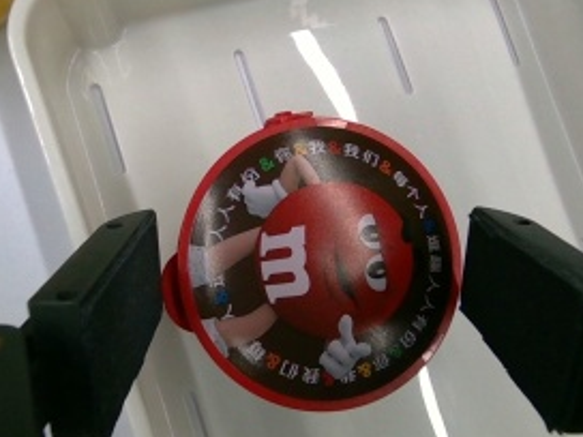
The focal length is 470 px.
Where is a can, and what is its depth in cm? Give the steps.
Pixel: (318, 270)
Endpoints: (216, 162), (419, 365)
Span in the image = √((419 − 216)² + (365 − 162)²) = 287 px
Actual span ≈ 5.5 cm
Distance = focal length × actual span ÷ span in the image = 470 × 5.5 ÷ 287 = 9.0 cm
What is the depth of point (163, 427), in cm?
15.5
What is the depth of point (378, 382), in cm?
9.4
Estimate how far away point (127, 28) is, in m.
0.176
